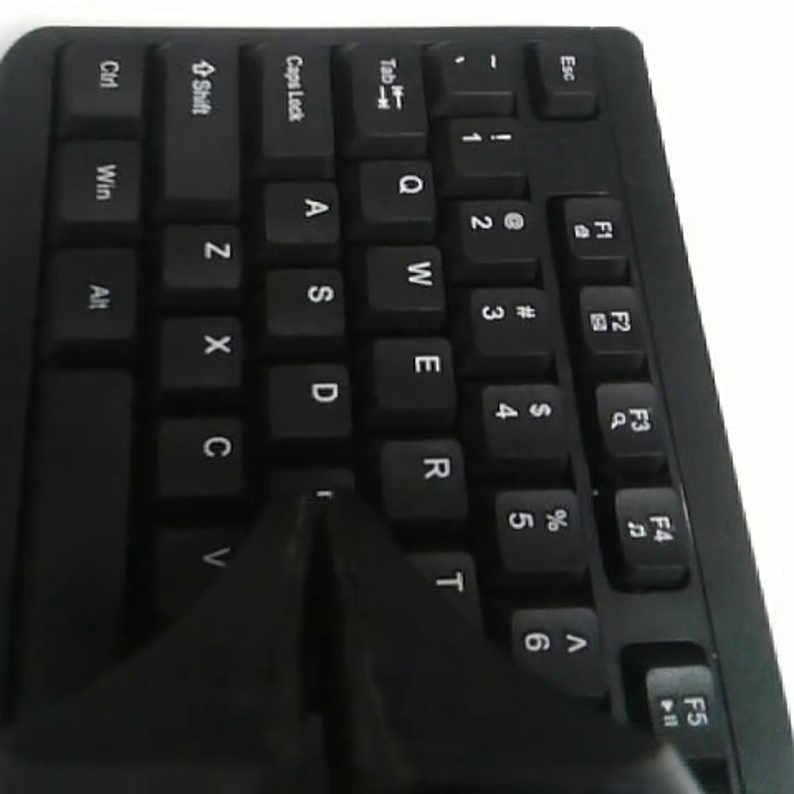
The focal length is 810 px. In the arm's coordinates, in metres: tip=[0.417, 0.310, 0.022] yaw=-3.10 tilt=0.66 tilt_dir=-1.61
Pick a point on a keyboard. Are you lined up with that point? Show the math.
Keyboard: at (265, 263)
Going straight down, the gripper lands at: (309, 594)
Offset right in the picture ≈ -0.009 m
Offset up in the picture ≈ 0.059 m
Picture right, in the arm's axes = (cos(yaw), sin(yaw)) = (cos(-3.10), sin(-3.10)) = (-0.999, -0.042)
Picture up, in the arm's axes = (-sin(yaw), cos(yaw)) = (0.042, -0.999)
Move = offset right × picture right + offset up × picture up = -0.009 × (-0.999, -0.042) + 0.059 × (0.042, -0.999) = (0.011, -0.059) m
Target = tip + move = (0.417, 0.310) + (0.011, -0.059) = (0.428, 0.251) m
Length of the move = √(0.011² + (-0.059)²) = 0.060 m
Lined up (within 0.02 m)? 0.060 ≥ 0.02, so no
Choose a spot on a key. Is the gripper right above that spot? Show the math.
Key: at (199, 153)
Going straight down, the gripper lands at: (309, 594)
Offset right in the picture ≈ -0.022 m
Offset up in the picture ≈ 0.082 m
Picture right, in the arm's axes = (cos(yaw), sin(yaw)) = (cos(-3.10), sin(-3.10)) = (-0.999, -0.042)
Picture up, in the arm's axes = (-sin(yaw), cos(yaw)) = (0.042, -0.999)
Move = offset right × picture right + offset up × picture up = -0.022 × (-0.999, -0.042) + 0.082 × (0.042, -0.999) = (0.025, -0.081) m
Target = tip + move = (0.417, 0.310) + (0.025, -0.081) = (0.442, 0.229) m
Length of the move = √(0.025² + (-0.081)²) = 0.085 m
Lined up (within 0.02 m)? 0.085 ≥ 0.02, so no
